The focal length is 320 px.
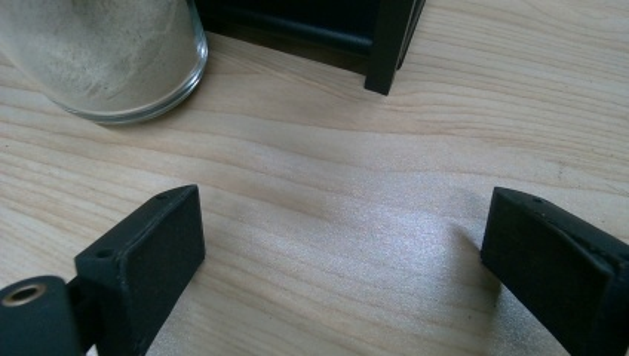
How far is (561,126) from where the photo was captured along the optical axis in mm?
161

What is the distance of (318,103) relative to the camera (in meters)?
0.17

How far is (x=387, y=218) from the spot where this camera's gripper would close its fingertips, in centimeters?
4.1

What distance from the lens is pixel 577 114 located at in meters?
0.16

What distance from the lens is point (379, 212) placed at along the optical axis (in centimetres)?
14.4

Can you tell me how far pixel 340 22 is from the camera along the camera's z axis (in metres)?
0.17

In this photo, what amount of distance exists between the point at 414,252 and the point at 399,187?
3.0cm

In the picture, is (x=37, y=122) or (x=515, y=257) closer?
(x=515, y=257)

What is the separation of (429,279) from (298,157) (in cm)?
7.9

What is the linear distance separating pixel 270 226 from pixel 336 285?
0.124 feet

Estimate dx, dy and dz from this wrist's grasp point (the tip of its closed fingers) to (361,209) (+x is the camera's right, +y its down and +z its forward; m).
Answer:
(0.012, 0.008, 0.033)

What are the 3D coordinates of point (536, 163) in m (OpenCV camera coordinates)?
(0.105, -0.007, 0.151)

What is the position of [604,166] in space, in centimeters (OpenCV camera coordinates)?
(13.6, -0.5, 15.0)

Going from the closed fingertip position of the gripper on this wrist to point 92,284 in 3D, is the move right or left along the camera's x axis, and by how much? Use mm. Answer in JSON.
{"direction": "left", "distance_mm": 54}

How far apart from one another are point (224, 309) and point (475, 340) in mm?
98

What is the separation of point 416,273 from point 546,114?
0.361 ft

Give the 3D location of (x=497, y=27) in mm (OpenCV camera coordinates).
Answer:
(110, -90, 192)

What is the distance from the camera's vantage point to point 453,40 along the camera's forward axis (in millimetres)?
188

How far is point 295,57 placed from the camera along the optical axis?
186 mm

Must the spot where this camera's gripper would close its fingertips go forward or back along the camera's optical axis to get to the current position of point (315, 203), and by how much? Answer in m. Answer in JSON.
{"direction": "forward", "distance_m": 0.034}

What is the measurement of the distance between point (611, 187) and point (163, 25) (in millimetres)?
213

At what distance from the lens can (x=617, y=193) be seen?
14.4 cm

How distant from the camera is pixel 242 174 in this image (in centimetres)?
15.2
